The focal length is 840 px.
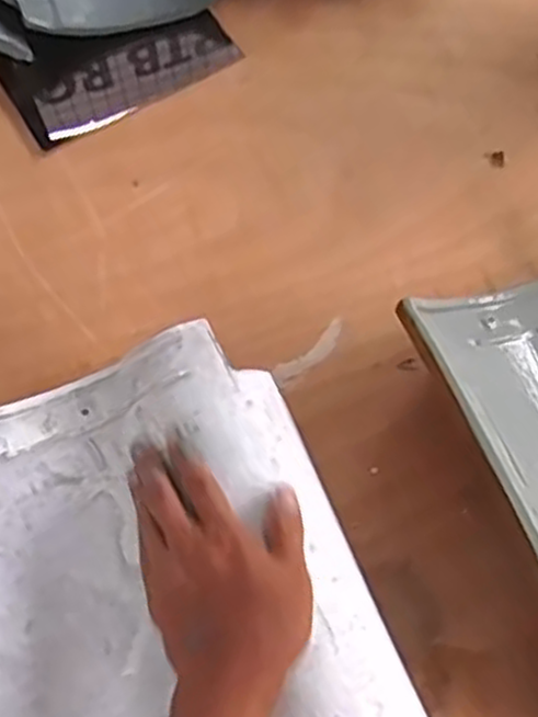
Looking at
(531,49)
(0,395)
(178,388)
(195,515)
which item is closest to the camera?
(195,515)

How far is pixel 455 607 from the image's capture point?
0.573 meters

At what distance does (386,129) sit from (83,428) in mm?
358

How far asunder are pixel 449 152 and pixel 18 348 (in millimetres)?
389

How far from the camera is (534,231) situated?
69.6 centimetres

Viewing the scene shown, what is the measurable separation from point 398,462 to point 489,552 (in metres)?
0.086

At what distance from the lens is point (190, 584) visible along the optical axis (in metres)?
0.487

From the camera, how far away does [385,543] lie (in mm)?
594

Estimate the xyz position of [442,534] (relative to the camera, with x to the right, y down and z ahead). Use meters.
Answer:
(0.120, 0.123, 0.595)

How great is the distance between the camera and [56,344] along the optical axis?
0.650 meters

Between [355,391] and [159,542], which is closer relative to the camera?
[159,542]

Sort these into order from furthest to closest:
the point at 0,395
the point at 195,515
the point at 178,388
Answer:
the point at 0,395
the point at 178,388
the point at 195,515

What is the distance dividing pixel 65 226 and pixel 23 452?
205 mm

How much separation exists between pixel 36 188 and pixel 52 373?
0.171m

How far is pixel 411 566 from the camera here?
58.7cm

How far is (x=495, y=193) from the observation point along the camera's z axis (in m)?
0.708

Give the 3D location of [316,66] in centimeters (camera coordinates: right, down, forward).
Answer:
(4.0, -25.7, 75.5)

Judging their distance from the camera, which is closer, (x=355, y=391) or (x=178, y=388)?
(x=178, y=388)

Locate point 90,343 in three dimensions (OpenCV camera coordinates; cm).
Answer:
(-14.0, -1.1, 64.9)

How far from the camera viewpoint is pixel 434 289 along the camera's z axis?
0.662 meters

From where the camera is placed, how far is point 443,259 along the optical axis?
26.55 inches

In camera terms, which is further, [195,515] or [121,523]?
[121,523]

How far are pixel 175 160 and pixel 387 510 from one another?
341 mm
